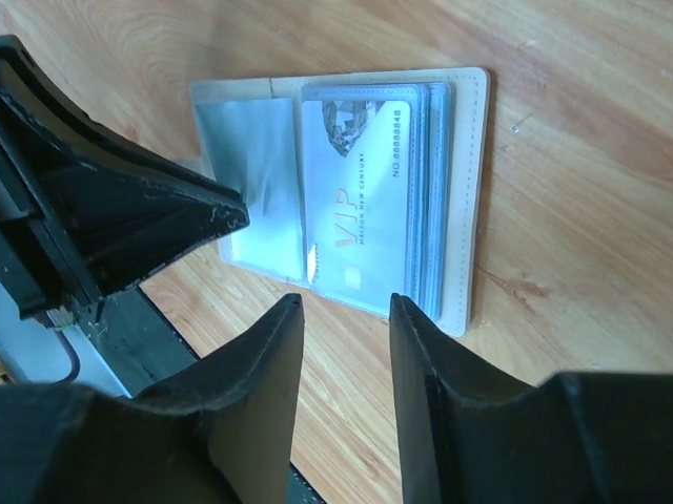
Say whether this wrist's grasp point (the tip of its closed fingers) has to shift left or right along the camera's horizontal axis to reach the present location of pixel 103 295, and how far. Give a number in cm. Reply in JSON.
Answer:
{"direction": "left", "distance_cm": 10.1}

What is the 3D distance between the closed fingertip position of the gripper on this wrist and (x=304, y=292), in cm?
9.6

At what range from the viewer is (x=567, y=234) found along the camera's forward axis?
0.15 meters

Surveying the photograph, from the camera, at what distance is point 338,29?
187mm

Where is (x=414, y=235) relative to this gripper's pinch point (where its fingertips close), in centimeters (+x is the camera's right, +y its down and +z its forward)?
(3.4, -2.4, 2.8)

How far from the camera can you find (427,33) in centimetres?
16.5

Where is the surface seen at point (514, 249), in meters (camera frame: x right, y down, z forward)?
(0.067, -0.001, 0.168)

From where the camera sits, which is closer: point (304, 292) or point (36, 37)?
point (304, 292)

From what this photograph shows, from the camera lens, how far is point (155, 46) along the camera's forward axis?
0.864ft

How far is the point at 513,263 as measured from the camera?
17.0 cm

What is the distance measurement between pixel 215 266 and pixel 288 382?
19.4 centimetres

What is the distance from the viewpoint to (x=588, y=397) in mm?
33

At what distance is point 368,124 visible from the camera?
0.571ft

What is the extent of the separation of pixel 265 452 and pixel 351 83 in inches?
5.93

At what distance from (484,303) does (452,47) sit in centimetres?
9.9

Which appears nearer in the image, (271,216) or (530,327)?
(530,327)

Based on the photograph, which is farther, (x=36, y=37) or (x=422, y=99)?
(x=36, y=37)

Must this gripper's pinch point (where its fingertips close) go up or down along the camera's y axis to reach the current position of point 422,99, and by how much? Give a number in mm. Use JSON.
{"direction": "up", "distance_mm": 72}

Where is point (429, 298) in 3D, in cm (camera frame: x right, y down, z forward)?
(3.8, 1.9, 18.5)

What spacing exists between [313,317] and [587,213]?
0.14 metres

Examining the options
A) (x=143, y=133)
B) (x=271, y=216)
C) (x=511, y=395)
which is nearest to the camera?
(x=511, y=395)

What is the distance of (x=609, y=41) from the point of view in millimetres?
132

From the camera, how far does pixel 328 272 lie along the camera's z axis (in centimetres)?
21.2

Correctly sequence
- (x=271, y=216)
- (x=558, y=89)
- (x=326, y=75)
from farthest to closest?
(x=271, y=216) > (x=326, y=75) > (x=558, y=89)

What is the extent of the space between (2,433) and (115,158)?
0.17 metres

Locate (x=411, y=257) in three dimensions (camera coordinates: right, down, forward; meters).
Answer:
(0.030, 0.002, 0.182)

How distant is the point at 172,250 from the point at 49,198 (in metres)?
0.06
